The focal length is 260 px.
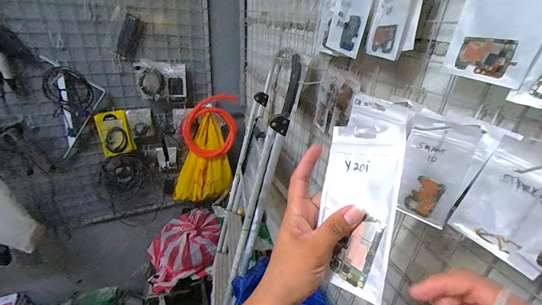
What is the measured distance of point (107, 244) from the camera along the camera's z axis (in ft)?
4.548

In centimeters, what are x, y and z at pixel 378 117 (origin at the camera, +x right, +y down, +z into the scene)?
(18.9, -6.2, 45.0)

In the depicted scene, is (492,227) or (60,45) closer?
(492,227)

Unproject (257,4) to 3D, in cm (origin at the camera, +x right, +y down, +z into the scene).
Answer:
(-5.4, -61.2, 105.8)

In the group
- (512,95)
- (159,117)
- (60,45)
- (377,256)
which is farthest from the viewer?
(159,117)

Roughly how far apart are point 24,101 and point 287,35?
91.8cm

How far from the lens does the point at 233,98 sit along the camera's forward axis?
1376mm

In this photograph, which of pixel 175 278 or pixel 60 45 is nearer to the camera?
pixel 60 45

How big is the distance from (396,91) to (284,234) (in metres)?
0.412

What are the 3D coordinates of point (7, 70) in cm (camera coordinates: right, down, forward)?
(-70.8, -22.0, 68.7)

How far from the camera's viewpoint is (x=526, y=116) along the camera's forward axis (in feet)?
1.124

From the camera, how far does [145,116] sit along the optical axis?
1.191 m

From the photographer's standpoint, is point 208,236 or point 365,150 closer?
point 365,150

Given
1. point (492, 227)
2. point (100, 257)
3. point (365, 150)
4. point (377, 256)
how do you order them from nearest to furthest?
point (377, 256) < point (365, 150) < point (492, 227) < point (100, 257)

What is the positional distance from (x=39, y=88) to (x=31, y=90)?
91mm

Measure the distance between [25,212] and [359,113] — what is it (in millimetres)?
1387

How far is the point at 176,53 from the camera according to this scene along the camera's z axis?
3.852 feet

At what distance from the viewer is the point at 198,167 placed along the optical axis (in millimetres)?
1333

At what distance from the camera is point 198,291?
153.3 cm

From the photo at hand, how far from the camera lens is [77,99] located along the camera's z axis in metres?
1.029

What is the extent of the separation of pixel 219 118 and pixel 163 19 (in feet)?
1.648

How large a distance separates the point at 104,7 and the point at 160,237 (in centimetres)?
108.4

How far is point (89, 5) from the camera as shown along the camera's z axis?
87.4cm
